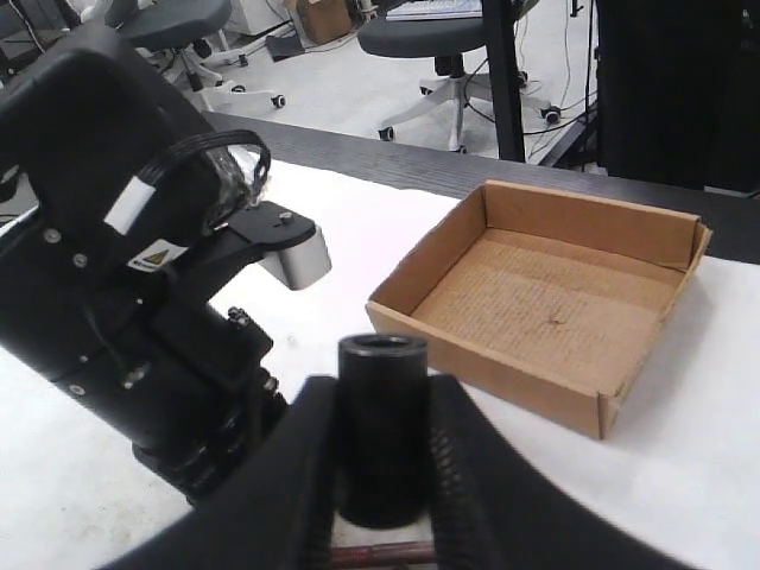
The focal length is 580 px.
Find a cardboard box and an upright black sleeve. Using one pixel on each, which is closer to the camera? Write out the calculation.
Cardboard box: at (475, 358), depth ≈ 32.4 cm
Upright black sleeve: at (382, 441), depth ≈ 10.4 cm
Comparison: 10.4 < 32.4
Closer: upright black sleeve
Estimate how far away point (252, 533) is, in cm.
6.6
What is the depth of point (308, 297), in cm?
45.1
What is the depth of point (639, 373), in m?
0.330
